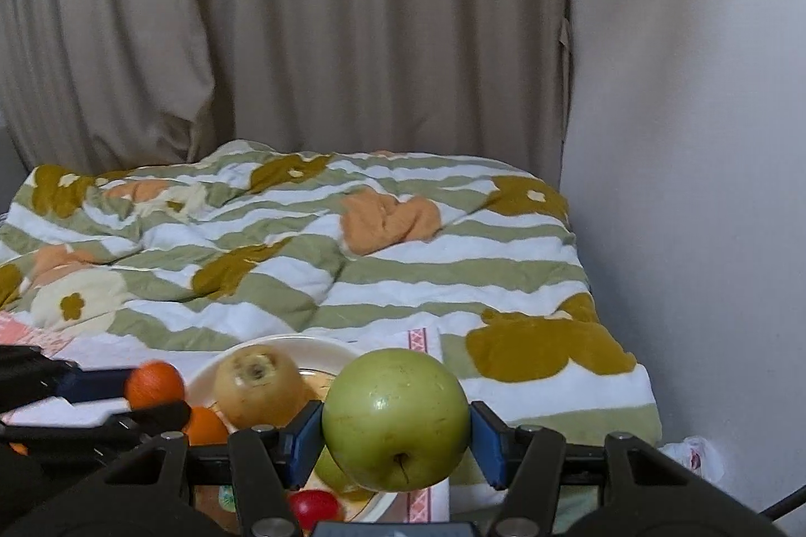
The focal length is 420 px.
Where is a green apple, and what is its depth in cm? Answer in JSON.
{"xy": [395, 411], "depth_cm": 12.0}
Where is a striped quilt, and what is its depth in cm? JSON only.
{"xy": [222, 250], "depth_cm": 84.2}
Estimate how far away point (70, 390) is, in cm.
16.0
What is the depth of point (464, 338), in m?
0.564
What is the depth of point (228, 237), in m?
0.885
